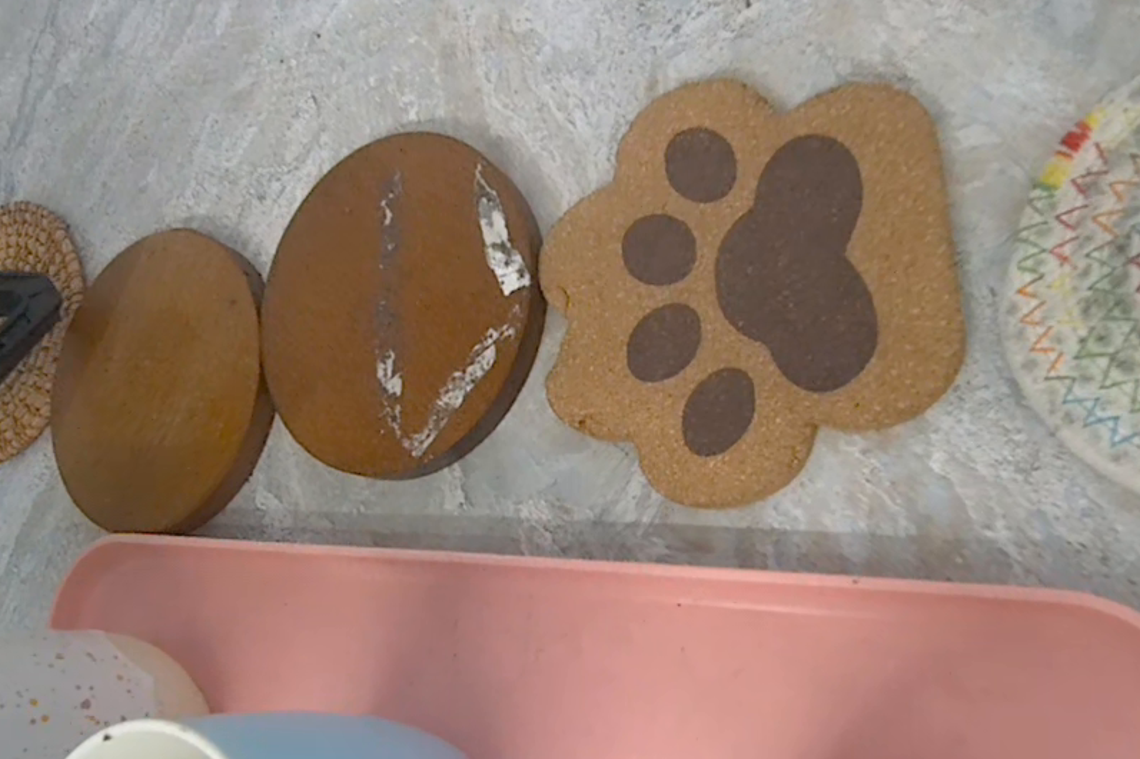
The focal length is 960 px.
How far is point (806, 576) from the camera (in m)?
0.252
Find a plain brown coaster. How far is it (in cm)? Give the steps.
Pixel: (158, 383)
Edges: (163, 230), (163, 532)
Size in the image = 532 - 230 = 302 px
Physical size ≈ 11.0 cm
Depth = focal length · physical size / size in the image = 960 · 11.0 / 302 = 35.0 cm
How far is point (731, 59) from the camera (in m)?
0.296
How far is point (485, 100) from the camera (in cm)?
33.6
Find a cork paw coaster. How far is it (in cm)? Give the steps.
Pixel: (758, 286)
Edges: (742, 83), (763, 496)
Size in the image = √((763 - 742)² + (496 - 83)²) = 414 px
Physical size ≈ 11.6 cm
Depth = focal length · physical size / size in the image = 960 · 11.6 / 414 = 26.9 cm
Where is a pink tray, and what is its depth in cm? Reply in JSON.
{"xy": [647, 662], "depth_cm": 27.4}
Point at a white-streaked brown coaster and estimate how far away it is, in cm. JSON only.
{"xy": [401, 300], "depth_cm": 32.4}
